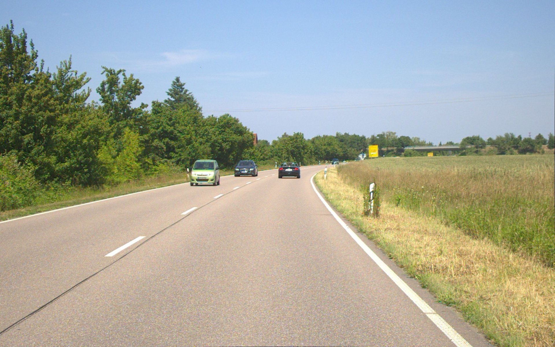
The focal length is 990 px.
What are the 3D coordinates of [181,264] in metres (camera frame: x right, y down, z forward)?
(-1.36, 1.36, 14.36)

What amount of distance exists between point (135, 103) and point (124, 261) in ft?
194

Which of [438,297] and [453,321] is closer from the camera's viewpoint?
[453,321]

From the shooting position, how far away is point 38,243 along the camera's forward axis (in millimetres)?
17741

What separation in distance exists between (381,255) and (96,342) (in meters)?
8.22

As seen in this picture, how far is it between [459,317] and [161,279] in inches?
172

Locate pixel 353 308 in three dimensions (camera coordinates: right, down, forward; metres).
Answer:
(0.80, 1.41, 10.18)

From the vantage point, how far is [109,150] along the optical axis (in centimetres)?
6280

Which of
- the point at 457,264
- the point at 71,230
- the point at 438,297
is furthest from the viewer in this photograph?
the point at 71,230

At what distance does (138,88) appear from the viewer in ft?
239

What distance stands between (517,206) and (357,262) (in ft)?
19.9

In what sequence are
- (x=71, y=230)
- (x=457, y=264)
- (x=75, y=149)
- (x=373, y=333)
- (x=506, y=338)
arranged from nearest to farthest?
(x=506, y=338)
(x=373, y=333)
(x=457, y=264)
(x=71, y=230)
(x=75, y=149)

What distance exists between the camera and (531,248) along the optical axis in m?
15.6

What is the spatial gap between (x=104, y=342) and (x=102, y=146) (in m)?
45.1

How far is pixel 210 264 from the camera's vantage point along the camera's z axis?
565 inches

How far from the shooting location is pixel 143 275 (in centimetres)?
1298

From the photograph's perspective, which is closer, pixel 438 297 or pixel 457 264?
pixel 438 297

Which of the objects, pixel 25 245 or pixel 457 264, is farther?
pixel 25 245

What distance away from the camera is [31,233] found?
20.2 meters

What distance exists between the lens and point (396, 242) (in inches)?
673

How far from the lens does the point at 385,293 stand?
11427mm

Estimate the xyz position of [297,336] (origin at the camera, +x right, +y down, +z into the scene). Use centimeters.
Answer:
(19, 143, 858)

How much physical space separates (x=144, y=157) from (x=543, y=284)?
58.7 metres
